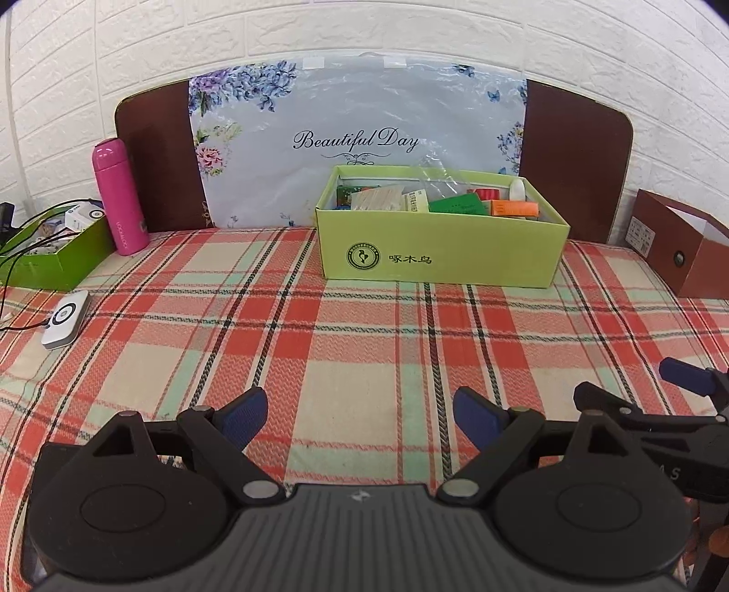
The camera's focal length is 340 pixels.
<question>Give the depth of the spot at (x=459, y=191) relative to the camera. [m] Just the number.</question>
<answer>0.451</answer>
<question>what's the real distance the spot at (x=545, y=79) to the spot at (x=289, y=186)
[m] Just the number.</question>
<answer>0.427</answer>
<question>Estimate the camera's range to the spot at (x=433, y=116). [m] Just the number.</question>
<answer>0.397</answer>
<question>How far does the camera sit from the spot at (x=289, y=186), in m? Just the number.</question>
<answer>0.476</answer>
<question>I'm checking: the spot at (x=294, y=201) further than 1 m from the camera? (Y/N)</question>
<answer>N.</answer>
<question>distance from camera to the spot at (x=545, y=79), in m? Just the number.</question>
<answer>0.357</answer>
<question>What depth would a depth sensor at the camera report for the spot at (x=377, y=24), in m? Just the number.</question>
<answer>0.338</answer>
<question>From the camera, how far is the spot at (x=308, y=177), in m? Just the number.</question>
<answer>0.466</answer>
